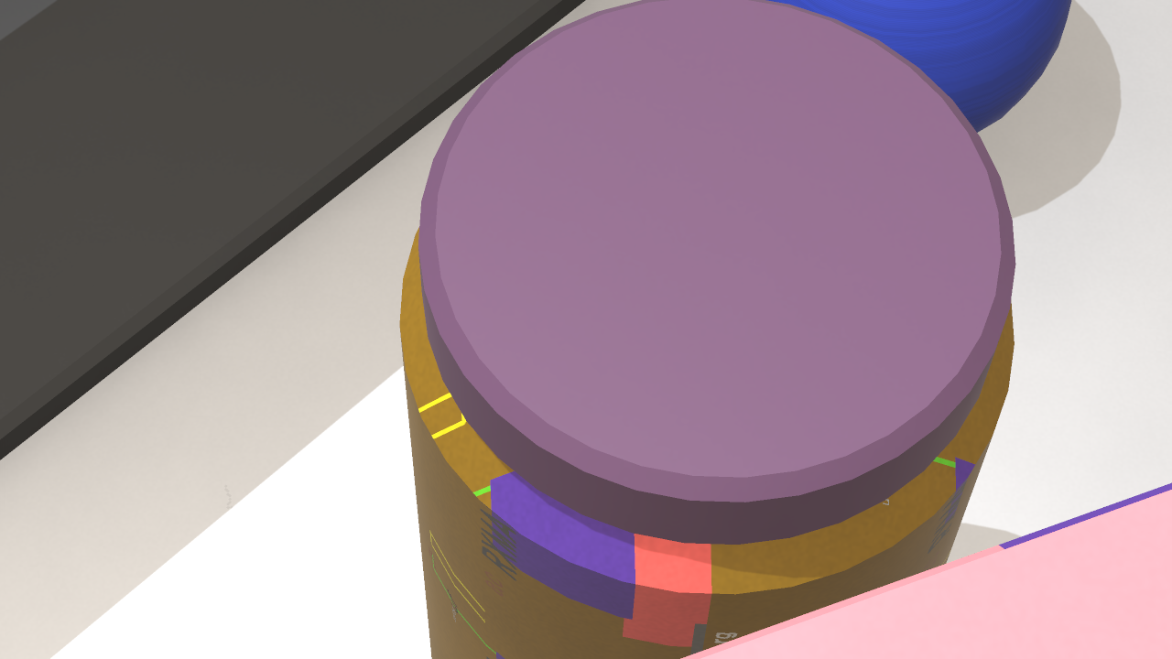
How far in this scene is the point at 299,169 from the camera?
444 mm

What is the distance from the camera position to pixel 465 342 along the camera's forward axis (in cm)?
26.7

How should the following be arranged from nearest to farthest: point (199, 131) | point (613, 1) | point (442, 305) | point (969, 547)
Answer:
point (442, 305) < point (969, 547) < point (199, 131) < point (613, 1)

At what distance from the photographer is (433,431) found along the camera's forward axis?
28.3cm

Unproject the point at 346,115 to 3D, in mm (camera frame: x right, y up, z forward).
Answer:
(-45, 40, 450)

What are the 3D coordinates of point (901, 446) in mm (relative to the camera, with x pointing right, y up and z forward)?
(34, -13, 263)

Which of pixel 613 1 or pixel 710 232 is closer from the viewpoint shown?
pixel 710 232

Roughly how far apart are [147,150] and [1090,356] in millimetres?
178

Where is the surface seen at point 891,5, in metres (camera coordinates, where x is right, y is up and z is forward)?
(0.052, 0.055, 0.408)

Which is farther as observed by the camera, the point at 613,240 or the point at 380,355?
the point at 380,355

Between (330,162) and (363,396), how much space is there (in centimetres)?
4.5

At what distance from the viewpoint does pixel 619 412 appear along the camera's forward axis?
0.263m

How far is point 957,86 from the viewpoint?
1.370ft

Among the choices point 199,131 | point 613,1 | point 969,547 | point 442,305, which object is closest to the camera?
point 442,305

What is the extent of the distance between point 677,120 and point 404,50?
0.603 feet

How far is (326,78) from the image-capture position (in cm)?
45.5

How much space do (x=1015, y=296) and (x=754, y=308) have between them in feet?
0.610

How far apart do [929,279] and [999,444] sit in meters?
0.164

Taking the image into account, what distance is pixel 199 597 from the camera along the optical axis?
0.412 m

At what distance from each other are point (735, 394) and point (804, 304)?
0.014 metres

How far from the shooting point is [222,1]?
463mm

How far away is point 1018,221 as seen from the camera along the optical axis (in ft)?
1.488
